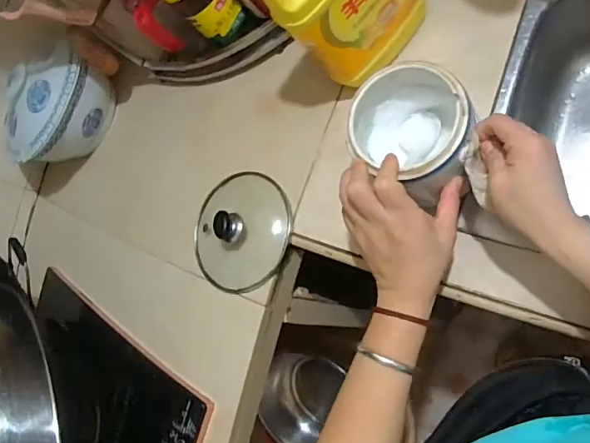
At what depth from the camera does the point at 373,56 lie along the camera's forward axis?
1.781ft

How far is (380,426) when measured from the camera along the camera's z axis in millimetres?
409

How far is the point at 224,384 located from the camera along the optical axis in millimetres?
606

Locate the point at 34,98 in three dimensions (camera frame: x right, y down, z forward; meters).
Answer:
(-0.417, -0.183, 0.707)

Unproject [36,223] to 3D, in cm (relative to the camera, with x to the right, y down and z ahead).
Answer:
(-51.0, 0.3, 90.2)

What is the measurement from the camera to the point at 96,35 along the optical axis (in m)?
0.657

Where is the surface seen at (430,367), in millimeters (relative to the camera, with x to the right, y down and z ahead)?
(379, 423, 1393)

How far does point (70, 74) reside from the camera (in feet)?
2.299

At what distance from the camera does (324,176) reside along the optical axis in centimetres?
60.8

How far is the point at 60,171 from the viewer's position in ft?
2.926

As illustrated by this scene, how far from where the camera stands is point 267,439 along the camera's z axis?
1.158m

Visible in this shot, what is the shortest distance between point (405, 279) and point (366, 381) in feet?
0.316

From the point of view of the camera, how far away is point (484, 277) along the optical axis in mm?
476
